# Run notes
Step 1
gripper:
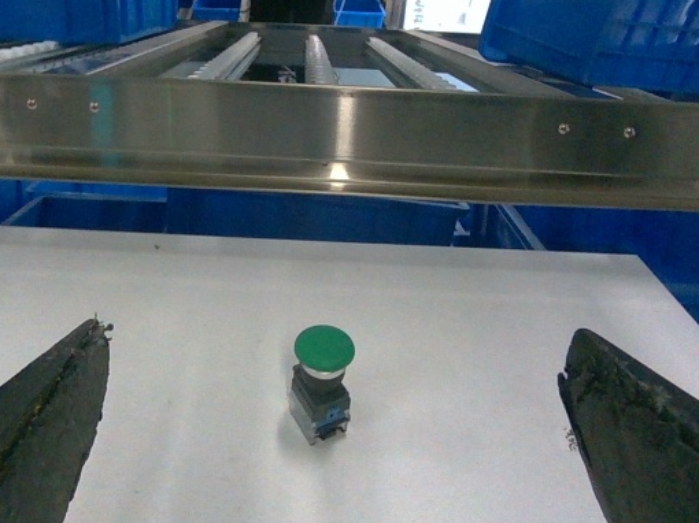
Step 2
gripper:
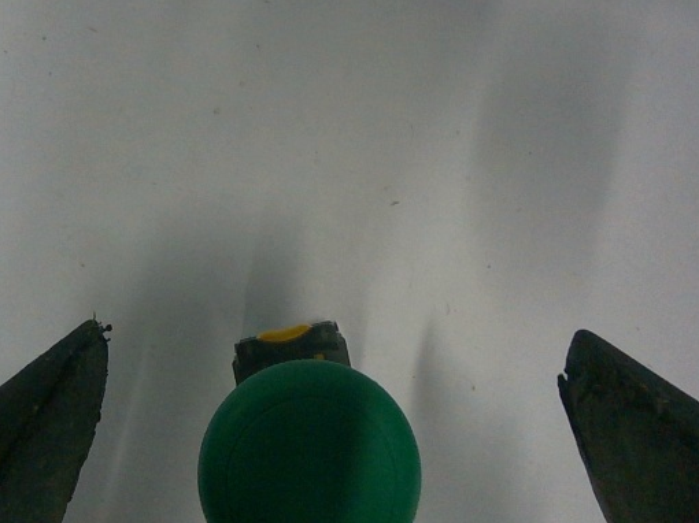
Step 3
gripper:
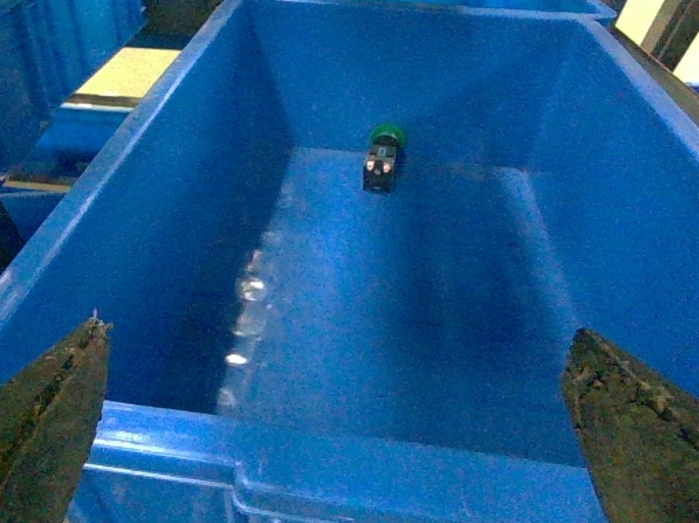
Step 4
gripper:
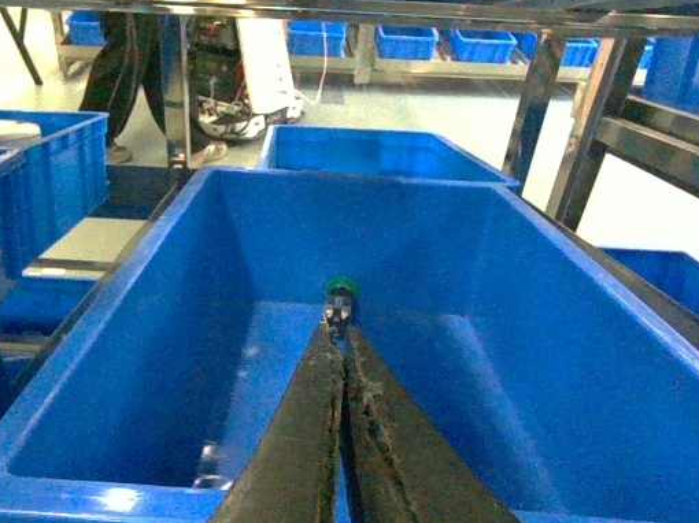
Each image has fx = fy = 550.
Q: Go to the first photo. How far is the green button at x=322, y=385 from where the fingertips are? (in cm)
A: 26.0 centimetres
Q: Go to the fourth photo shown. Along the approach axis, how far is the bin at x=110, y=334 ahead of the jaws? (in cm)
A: 16.2 centimetres
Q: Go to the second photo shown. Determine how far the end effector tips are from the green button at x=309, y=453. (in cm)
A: 2.1 centimetres
